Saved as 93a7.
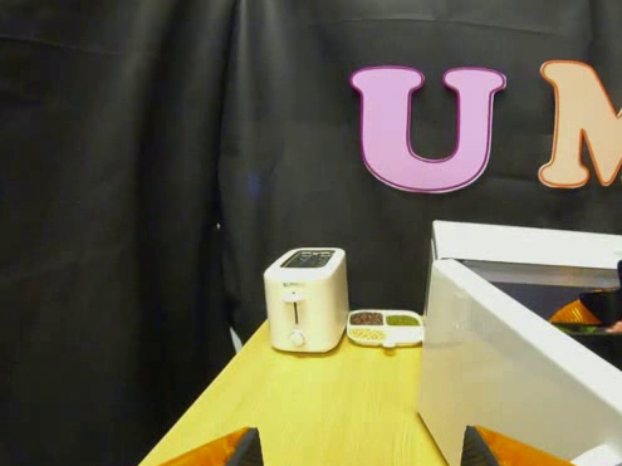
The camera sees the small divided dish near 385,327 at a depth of 0.704 m.
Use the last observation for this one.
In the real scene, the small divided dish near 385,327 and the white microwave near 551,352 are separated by 0.500 m, point to point.
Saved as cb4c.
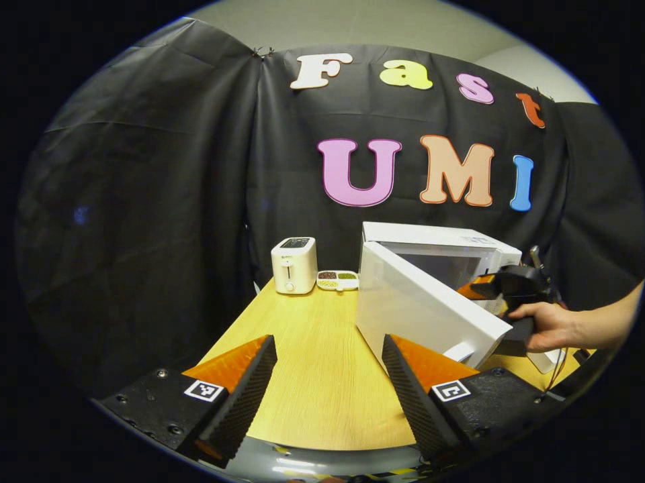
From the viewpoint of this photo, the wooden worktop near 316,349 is 0.412 m away.
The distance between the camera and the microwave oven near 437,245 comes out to 0.415 m.
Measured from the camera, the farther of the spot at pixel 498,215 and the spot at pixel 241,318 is the spot at pixel 498,215.
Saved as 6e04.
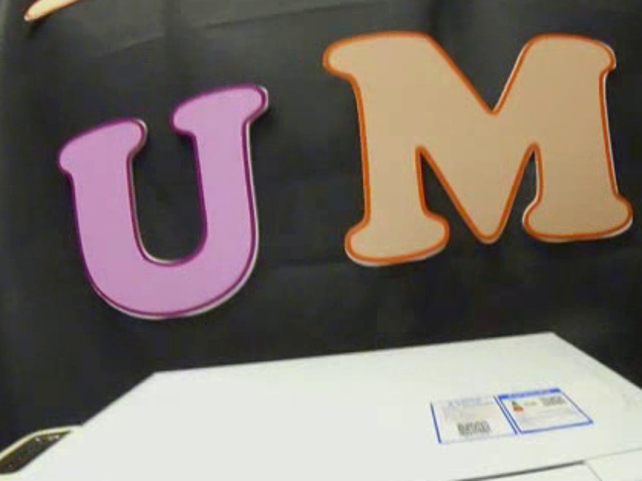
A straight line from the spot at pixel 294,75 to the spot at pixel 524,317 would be 0.425 m long.
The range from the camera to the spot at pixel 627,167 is 0.505 m.
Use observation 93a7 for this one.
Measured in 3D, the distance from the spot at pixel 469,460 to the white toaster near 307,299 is 0.516 m.
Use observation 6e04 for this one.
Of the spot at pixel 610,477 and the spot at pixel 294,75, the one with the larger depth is the spot at pixel 294,75.
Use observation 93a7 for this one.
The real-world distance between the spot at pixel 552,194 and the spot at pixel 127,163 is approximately 0.797 m.
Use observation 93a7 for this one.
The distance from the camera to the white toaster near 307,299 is 0.634 m.
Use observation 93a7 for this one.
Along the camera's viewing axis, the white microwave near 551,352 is 0.217 m out.
